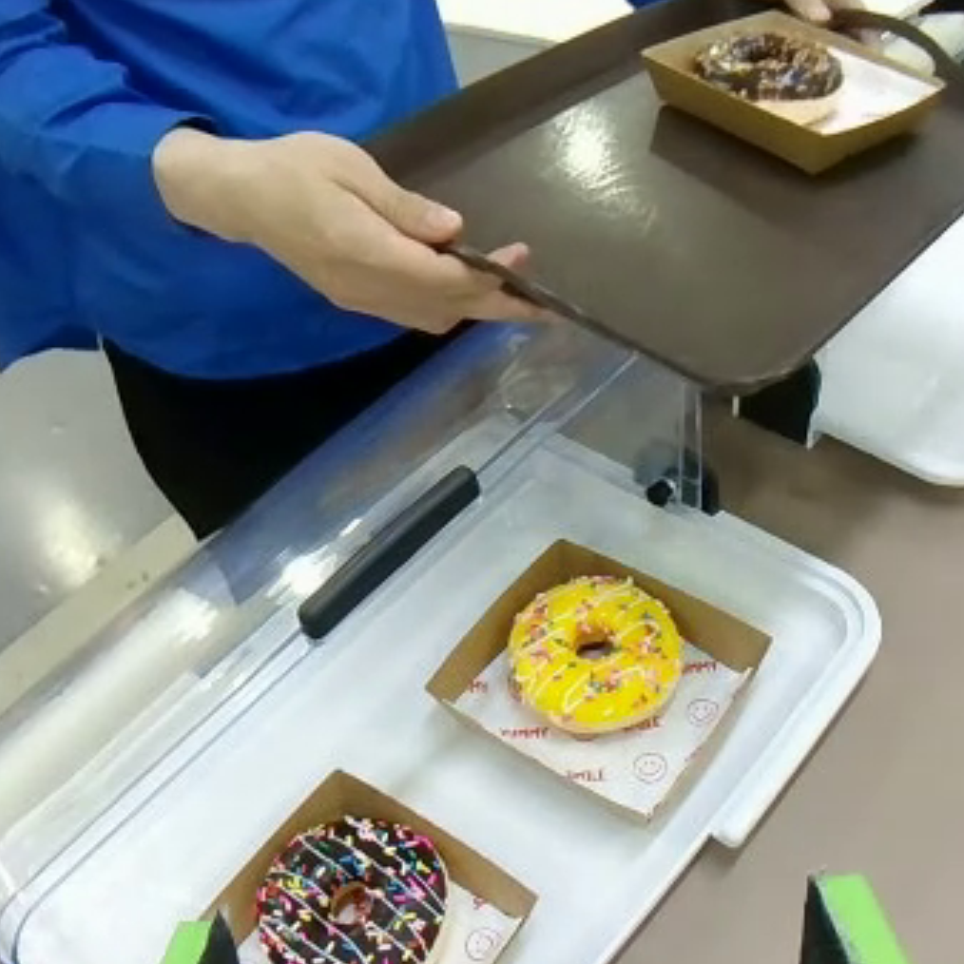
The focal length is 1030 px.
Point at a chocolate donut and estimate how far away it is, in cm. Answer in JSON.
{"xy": [765, 64], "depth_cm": 51.6}
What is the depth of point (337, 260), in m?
0.419
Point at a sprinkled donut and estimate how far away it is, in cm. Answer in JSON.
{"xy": [355, 891], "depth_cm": 46.6}
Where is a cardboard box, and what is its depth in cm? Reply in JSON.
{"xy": [805, 146], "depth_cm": 48.6}
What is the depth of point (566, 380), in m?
0.456
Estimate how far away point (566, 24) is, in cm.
125.6
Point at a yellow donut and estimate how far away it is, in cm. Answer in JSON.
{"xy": [594, 645], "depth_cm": 55.7}
